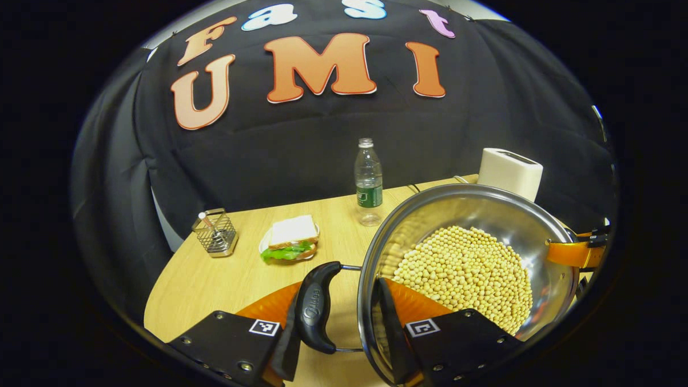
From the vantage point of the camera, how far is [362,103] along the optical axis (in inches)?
20.72

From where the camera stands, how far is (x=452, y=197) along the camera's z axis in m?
0.181

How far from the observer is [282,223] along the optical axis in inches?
16.15

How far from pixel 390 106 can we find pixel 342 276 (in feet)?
1.865

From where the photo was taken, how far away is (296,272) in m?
0.325

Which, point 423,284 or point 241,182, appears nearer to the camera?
point 423,284

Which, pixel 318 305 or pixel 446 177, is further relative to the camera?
pixel 446 177

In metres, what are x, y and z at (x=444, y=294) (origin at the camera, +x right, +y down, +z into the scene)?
(0.096, 0.109, 0.129)

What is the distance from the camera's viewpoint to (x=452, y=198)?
18.2 cm

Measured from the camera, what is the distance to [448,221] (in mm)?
196

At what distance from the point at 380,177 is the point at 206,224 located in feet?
1.312

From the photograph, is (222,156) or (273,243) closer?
(273,243)

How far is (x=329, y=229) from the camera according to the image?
448mm

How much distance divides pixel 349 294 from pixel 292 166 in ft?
1.665

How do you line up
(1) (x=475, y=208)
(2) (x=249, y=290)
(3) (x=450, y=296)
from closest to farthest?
1. (3) (x=450, y=296)
2. (1) (x=475, y=208)
3. (2) (x=249, y=290)

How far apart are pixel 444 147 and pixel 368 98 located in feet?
1.141

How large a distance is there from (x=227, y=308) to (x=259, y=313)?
28.3cm

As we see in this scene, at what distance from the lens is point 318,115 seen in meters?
0.545

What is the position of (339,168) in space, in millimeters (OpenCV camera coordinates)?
(-16, -100, 636)

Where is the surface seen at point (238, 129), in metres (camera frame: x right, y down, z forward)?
(-0.369, -0.254, 0.527)

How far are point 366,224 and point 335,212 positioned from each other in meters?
0.110

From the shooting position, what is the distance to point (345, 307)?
0.235 meters

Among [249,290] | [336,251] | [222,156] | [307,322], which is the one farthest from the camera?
[222,156]
